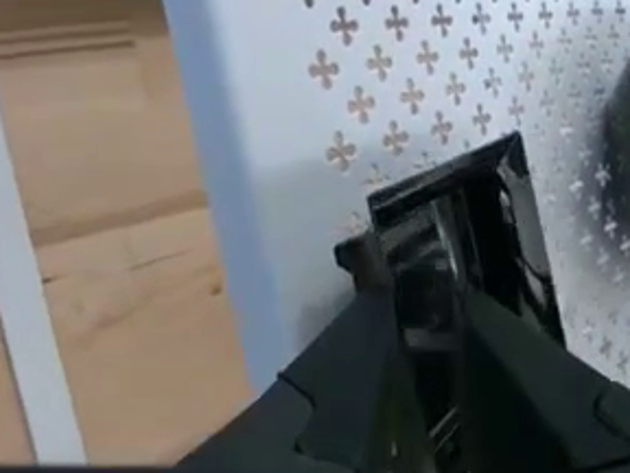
Question: Estimate the camera's range to point <289, 443>. No need to be exact. Answer in a sentence.
Answer: The distance between the lens and point <289, 443> is 61 mm.

Question: What's the depth to point <20, 119>? No need to be exact. Answer in a sentence.
Answer: Measured from the camera, point <20, 119> is 238 mm away.

Question: Which is nearer to the camera, would you say: point <327, 130> or point <57, 174>? Answer in a sentence.
Answer: Between point <327, 130> and point <57, 174>, the one closer to the camera is point <327, 130>.

Question: Please tell me the depth of point <482, 200> as seen from the camera. No need to be exact. Answer in a sentence.
Answer: From the lens, point <482, 200> is about 135 mm away.

Question: I'd like the distance from the camera to point <602, 20>. No need to be exact. Answer in a sentence.
Answer: Relative to the camera, point <602, 20> sits at a depth of 184 mm.

Question: I'd like to know the distance between point <327, 130> and point <132, 309>. No need to be exact. Answer in a sentence.
Answer: From point <327, 130> to point <132, 309> it is 162 mm.

Question: I need the actual distance from point <20, 119> to point <602, 20>, not the on-screen one. No need to be exact. Answer in a sentence.
Answer: The distance from point <20, 119> to point <602, 20> is 183 mm.

Question: What's the camera's distance to point <132, 309>? No need to be exact. Answer in a sentence.
Answer: The camera's distance to point <132, 309> comes out to 263 mm.

